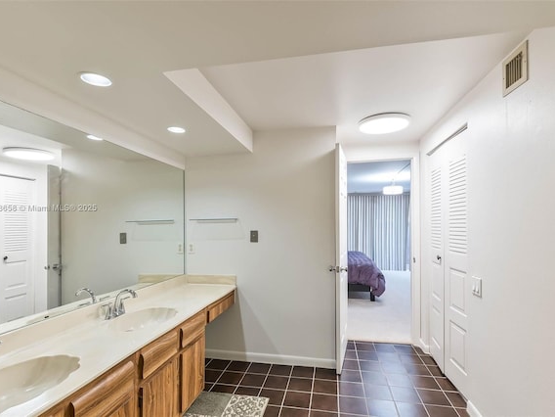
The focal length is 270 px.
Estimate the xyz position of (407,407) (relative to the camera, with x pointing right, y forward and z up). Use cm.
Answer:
(101, 206, -153)

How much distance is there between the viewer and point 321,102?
85.3 inches

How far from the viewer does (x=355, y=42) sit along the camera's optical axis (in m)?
1.12

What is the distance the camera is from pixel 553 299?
1.21 m

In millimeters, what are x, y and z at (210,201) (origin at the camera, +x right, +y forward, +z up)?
(-734, 3013, 81)

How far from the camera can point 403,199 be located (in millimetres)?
8035

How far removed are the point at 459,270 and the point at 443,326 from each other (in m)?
0.67

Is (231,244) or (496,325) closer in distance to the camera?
(496,325)

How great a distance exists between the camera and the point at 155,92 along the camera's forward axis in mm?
1563

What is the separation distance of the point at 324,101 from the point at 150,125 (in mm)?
1361

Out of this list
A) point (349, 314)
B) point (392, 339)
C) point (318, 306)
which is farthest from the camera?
point (349, 314)

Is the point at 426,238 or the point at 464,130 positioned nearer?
the point at 464,130

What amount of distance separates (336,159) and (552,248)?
1.62 m

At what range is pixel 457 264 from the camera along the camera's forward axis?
2186 mm

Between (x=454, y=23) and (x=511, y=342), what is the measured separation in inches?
65.9

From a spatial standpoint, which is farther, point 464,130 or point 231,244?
point 231,244

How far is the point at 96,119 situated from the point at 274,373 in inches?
102

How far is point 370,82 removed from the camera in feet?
6.09

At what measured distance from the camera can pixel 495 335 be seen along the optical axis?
1.66 metres

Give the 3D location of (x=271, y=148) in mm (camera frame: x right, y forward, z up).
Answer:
(-63, 2868, 635)

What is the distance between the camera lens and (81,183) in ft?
6.35

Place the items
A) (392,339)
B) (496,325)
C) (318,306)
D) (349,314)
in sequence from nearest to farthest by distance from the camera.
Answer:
(496,325) → (318,306) → (392,339) → (349,314)

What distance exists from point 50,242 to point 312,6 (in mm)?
1928
